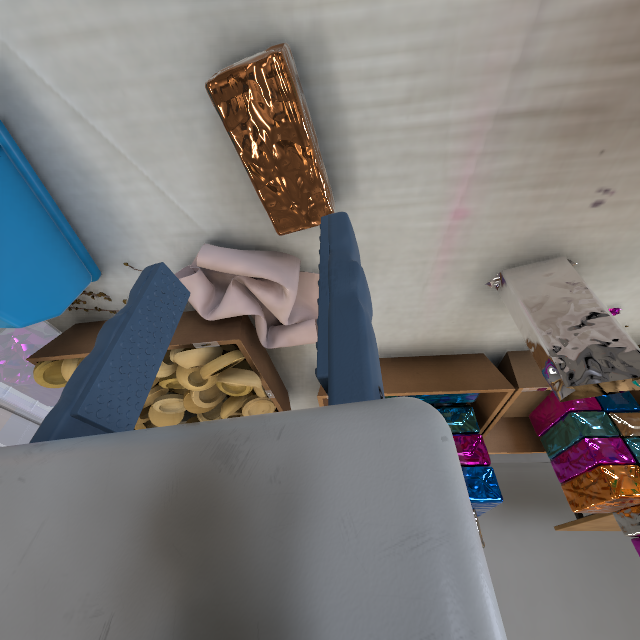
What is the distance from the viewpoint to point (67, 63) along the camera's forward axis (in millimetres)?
191

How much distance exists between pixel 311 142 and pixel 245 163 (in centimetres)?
4.6

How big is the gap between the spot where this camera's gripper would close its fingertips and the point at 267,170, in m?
0.107

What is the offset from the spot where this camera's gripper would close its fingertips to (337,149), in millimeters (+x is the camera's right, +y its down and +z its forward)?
(10, -91, 94)

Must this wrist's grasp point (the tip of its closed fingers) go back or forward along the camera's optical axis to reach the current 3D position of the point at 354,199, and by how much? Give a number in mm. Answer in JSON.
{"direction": "forward", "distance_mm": 124}

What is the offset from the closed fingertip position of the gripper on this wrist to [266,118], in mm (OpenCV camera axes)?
(-35, -86, 52)

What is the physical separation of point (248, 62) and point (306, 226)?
103 mm

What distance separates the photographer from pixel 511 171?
23.6 cm

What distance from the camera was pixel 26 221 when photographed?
0.238m

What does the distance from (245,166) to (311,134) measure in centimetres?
4.9

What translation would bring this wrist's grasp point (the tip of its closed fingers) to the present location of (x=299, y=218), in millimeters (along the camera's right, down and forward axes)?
(-19, -43, 102)

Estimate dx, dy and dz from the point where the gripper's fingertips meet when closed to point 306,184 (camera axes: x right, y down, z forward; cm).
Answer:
(-1.2, -6.0, 8.2)

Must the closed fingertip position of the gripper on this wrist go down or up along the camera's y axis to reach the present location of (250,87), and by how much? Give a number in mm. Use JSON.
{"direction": "up", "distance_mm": 96}

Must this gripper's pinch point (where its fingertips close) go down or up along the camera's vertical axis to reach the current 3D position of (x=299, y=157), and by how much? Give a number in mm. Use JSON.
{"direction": "up", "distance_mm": 71}

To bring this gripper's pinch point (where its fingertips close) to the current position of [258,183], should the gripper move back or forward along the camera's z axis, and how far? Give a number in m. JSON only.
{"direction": "forward", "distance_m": 0.082}

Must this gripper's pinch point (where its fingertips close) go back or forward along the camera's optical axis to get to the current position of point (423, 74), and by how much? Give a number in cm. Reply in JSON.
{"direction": "forward", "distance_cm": 6.0}

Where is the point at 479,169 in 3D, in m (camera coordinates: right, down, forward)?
(0.123, -0.116, 0.236)

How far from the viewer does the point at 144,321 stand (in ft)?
0.409

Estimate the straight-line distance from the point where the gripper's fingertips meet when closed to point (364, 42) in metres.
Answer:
0.141

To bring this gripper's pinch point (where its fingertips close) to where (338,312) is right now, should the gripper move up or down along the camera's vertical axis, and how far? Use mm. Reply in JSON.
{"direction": "down", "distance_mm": 33}
